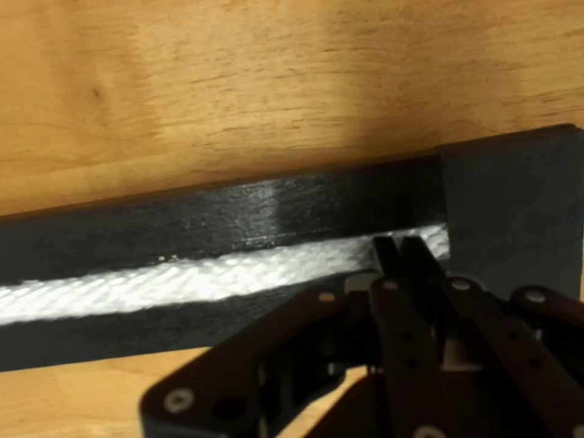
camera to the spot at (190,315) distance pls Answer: About 0.187 m
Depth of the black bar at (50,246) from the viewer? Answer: About 0.186 m
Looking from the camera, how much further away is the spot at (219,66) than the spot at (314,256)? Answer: About 0.036 m
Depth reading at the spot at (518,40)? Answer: About 0.188 m
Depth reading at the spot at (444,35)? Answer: About 0.192 m
